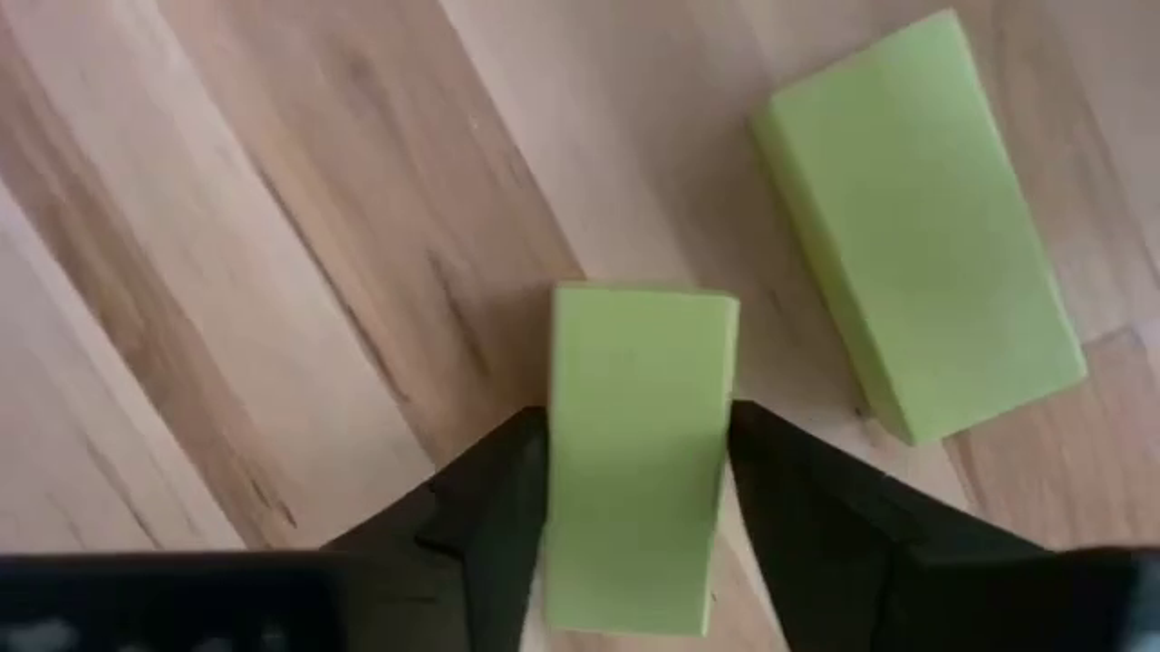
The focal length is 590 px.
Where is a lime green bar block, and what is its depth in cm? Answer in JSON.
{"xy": [879, 138], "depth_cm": 9.2}
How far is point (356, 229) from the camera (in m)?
0.112
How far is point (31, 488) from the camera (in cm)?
12.4
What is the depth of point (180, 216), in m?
0.113
